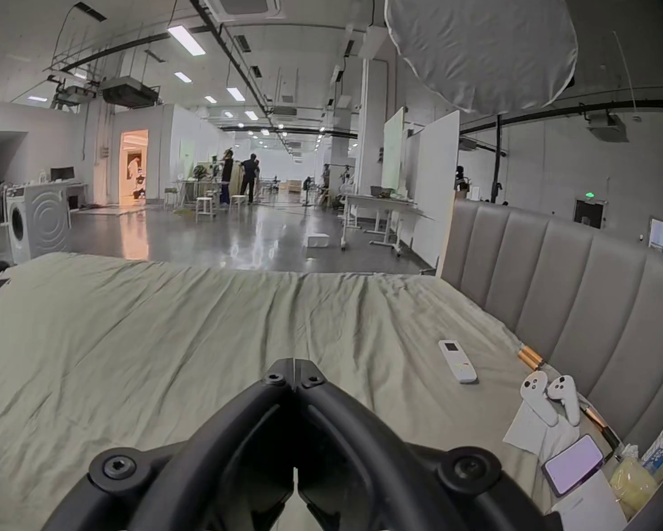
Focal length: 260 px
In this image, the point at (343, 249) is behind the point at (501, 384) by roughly two hundred ninety-six centimetres.
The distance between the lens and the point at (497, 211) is seventy-four centimetres.
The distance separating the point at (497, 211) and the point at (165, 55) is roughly seven hundred ninety-four centimetres.
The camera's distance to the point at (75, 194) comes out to four hundred fourteen centimetres.
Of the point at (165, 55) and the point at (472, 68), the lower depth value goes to the point at (472, 68).
